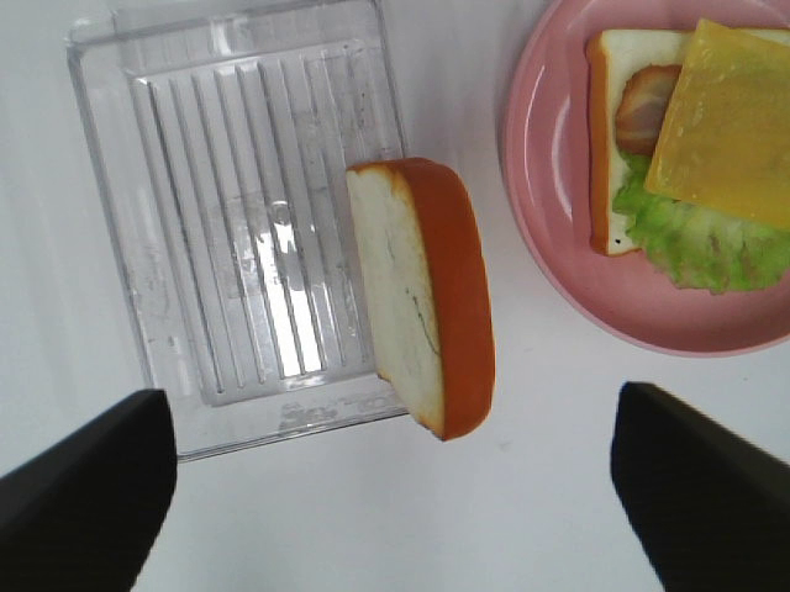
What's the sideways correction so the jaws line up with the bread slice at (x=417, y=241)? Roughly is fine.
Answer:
0.01 meters right
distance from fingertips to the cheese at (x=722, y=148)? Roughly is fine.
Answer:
0.24 meters
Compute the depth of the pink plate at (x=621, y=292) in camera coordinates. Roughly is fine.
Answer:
0.32 meters
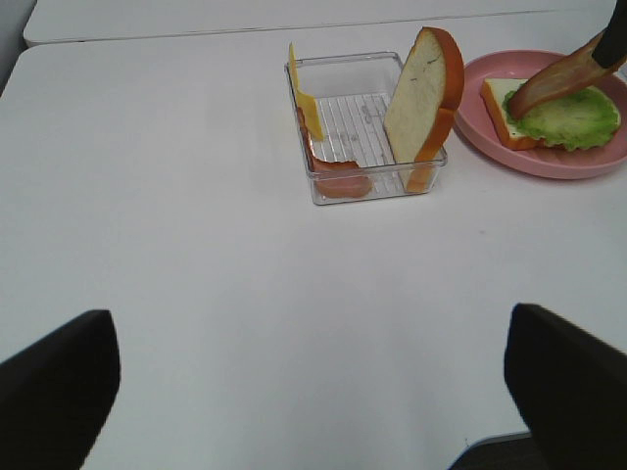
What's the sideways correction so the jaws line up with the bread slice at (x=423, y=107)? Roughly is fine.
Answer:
0.11 meters right
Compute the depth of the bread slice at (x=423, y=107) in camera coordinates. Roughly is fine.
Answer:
0.45 meters
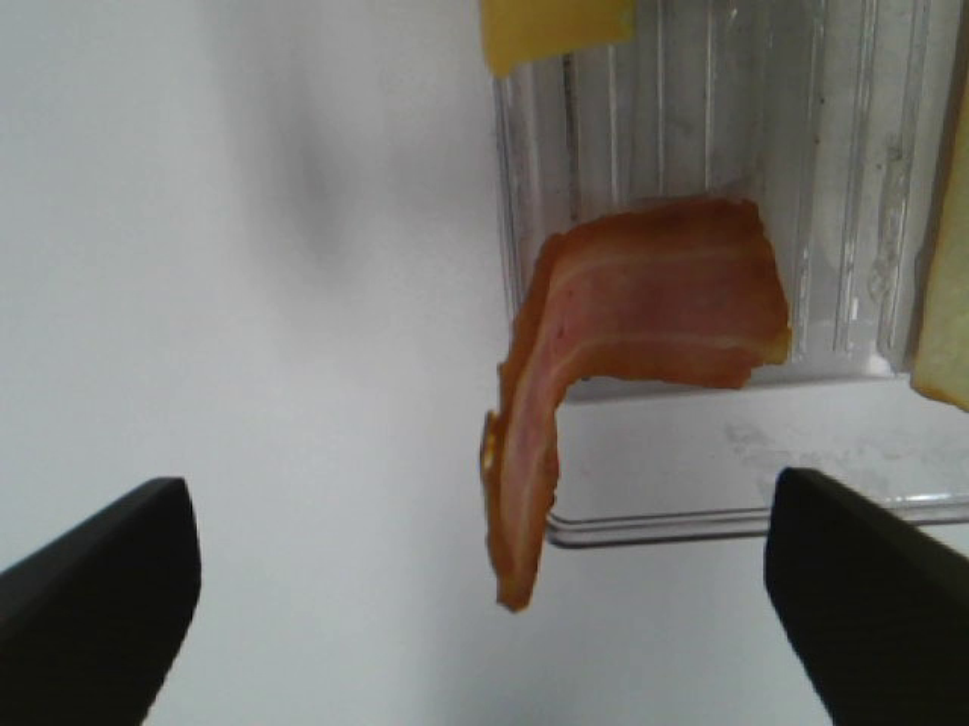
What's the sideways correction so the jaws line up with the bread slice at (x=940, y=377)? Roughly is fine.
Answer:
0.11 meters right
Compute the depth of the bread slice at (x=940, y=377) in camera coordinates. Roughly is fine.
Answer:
0.18 meters
